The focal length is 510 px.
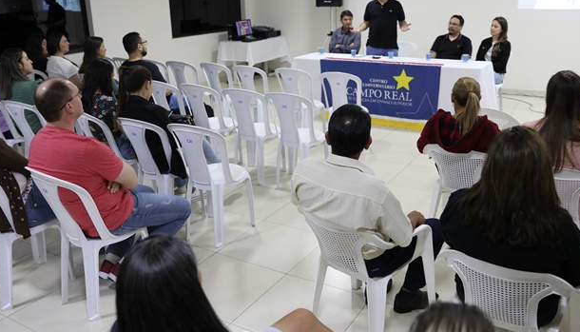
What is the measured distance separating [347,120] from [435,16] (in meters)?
6.15

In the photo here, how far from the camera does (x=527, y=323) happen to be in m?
1.83

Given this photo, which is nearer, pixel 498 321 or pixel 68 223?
pixel 498 321

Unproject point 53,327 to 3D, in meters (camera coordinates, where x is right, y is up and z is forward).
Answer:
(-1.17, -0.80, 2.58)

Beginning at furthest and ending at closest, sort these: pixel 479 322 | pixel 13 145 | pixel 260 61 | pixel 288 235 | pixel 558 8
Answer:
pixel 260 61 > pixel 558 8 > pixel 13 145 > pixel 288 235 > pixel 479 322

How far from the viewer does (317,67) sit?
599cm

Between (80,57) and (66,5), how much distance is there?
2.22ft

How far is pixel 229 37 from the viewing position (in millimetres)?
8664

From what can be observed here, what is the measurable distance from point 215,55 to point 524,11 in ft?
16.1

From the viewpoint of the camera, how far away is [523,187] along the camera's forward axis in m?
1.67

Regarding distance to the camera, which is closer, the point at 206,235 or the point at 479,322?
the point at 479,322

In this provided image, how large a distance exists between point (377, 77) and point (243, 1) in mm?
4488

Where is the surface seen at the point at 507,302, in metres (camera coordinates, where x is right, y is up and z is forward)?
(0.78, -0.48, 1.82)

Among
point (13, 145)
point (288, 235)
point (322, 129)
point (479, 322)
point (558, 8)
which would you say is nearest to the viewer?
point (479, 322)

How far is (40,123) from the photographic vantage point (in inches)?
159

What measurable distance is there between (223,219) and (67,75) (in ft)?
8.85

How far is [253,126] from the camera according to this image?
4172mm

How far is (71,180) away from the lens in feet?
7.97

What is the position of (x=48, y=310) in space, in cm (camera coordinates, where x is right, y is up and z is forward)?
(-126, -75, 272)

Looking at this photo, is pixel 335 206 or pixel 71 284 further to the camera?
pixel 71 284

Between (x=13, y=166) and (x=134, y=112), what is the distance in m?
0.80

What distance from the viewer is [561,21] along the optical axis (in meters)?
6.71

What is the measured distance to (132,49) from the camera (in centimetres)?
464
